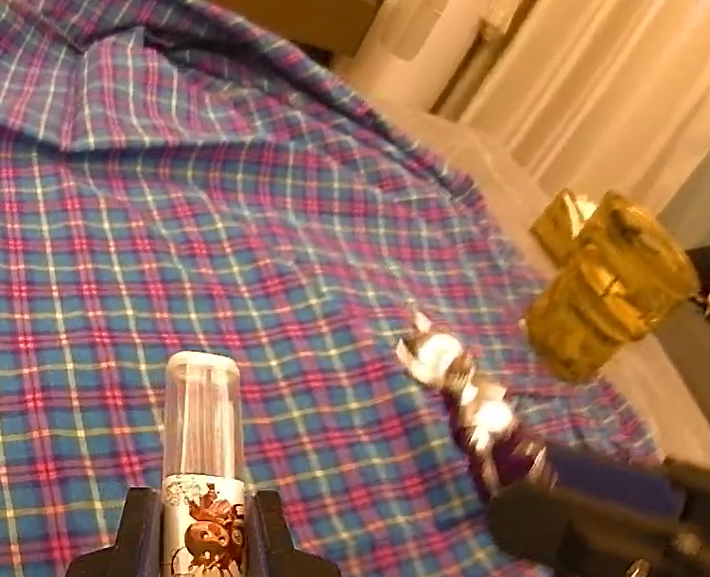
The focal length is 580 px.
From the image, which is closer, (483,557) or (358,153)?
(483,557)

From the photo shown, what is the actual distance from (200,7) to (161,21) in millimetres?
31

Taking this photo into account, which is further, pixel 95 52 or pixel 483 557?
pixel 95 52

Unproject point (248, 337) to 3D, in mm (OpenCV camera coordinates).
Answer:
(-47, 21, 253)

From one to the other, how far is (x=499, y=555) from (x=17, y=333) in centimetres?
22.1

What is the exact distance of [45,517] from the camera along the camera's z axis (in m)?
0.152

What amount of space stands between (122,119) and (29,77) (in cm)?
9.0

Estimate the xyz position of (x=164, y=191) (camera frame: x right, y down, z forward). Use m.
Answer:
(-0.099, -0.053, 0.295)

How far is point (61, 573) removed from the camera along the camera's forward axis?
143 mm

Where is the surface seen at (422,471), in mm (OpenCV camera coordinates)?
(32, 79, 248)

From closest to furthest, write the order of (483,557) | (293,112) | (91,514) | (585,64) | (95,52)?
(91,514)
(483,557)
(95,52)
(293,112)
(585,64)

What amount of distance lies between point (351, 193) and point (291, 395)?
16.7 cm

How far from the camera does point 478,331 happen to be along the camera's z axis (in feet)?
1.205

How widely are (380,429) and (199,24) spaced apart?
1.043 ft

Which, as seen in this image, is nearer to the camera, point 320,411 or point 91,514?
point 91,514

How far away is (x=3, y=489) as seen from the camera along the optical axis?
0.492ft

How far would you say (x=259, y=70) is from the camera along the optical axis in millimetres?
424

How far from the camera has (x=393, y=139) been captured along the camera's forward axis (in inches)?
17.85

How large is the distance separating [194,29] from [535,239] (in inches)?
14.38

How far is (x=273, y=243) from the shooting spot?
316mm

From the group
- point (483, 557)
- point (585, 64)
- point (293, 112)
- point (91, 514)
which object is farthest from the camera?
point (585, 64)

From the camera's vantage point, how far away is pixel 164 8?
1.232ft

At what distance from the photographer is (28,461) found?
0.162m
